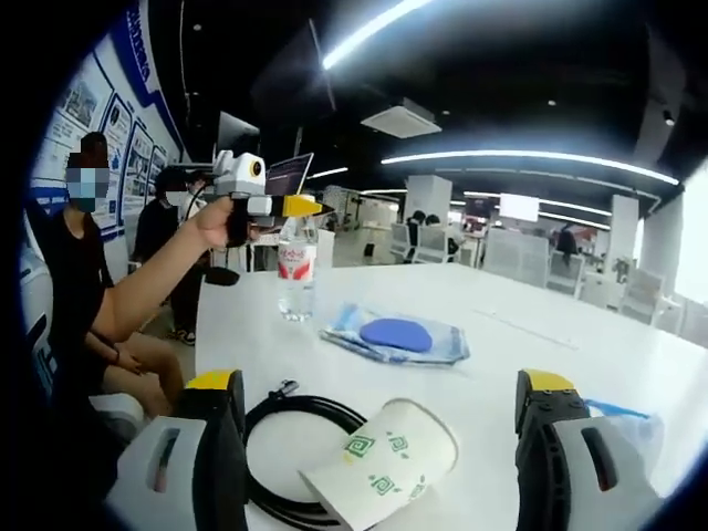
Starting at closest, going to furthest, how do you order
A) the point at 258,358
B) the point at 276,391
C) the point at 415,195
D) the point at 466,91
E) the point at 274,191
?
the point at 276,391
the point at 258,358
the point at 274,191
the point at 466,91
the point at 415,195

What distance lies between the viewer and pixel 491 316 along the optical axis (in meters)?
0.53

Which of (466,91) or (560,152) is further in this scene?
(560,152)

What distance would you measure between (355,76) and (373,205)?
3.17 metres

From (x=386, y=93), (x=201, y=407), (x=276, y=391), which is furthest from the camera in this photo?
(x=386, y=93)

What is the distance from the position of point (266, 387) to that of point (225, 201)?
246 millimetres

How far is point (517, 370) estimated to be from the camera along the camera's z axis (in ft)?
0.97

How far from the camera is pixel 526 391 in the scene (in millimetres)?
79

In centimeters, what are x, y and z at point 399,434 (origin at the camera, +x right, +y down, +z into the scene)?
(1.4, 9.4, 10.9)

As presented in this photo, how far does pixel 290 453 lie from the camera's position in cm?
13.9

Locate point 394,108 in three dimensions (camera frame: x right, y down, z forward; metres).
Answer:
(0.271, -2.191, 2.643)

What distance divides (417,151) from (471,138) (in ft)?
4.19

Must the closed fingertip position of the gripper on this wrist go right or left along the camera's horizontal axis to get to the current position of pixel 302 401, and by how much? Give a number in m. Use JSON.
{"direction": "left", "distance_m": 0.081}

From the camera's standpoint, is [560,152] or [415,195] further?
[415,195]

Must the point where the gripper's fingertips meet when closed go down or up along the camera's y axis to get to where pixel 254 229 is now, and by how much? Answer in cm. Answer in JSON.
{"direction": "up", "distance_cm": 11.4}

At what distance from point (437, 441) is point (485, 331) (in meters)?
0.39

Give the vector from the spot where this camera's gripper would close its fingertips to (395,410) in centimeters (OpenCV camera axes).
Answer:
(0.2, 3.5, 0.2)

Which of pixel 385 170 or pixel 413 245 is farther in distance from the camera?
pixel 385 170

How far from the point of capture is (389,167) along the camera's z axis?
16.865 feet

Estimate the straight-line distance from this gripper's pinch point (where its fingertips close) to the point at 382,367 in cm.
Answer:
18.0

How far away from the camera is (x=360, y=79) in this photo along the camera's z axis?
222.5 cm

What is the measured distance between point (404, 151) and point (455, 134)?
4.439 ft

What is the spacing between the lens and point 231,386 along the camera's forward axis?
0.08 meters

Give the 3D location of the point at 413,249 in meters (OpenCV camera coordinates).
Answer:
(0.551, -0.287, 3.298)

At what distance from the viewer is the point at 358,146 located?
15.163ft

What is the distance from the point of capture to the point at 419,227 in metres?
3.14

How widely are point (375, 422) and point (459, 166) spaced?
211.05 inches
